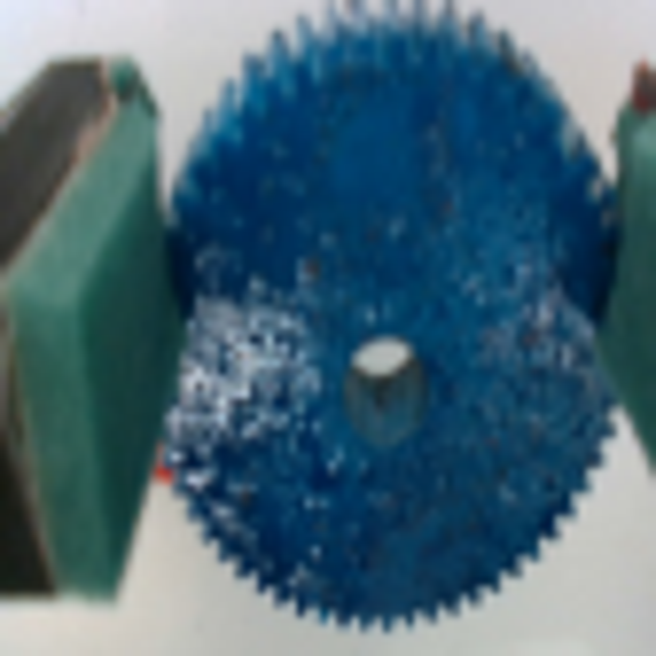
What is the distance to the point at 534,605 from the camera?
0.981 feet

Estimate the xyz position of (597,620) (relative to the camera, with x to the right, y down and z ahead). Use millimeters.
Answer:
(154, 169, 306)

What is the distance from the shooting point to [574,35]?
0.27m

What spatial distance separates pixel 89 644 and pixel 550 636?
0.850ft

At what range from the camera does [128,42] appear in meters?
0.24

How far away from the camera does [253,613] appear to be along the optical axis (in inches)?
11.69

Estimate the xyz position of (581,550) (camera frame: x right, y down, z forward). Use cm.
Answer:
(13.5, 12.0, 29.4)

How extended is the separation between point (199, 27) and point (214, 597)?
280 millimetres

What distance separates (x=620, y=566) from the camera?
301 mm

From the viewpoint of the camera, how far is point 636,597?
1.019 ft

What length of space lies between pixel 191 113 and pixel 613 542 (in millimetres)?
307

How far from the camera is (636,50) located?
0.27 metres

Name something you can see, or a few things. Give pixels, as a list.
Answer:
- blue gear [386,363]

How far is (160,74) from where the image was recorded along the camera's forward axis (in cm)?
24.4

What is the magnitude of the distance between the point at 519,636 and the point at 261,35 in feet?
1.11
